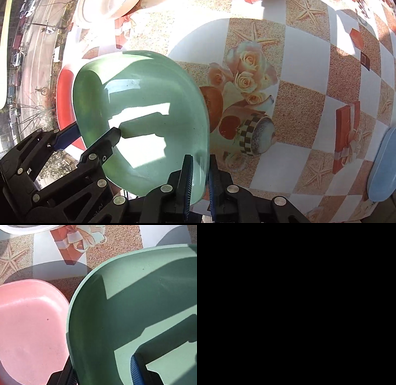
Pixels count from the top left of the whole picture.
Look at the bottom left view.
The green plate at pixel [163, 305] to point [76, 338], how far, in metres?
0.073 metres

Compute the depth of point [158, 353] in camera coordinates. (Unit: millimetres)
131 millimetres

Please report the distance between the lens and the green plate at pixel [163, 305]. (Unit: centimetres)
12.8 centimetres

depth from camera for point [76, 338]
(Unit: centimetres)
11.1 centimetres

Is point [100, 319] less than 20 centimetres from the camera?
yes

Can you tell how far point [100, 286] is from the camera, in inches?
4.7 inches

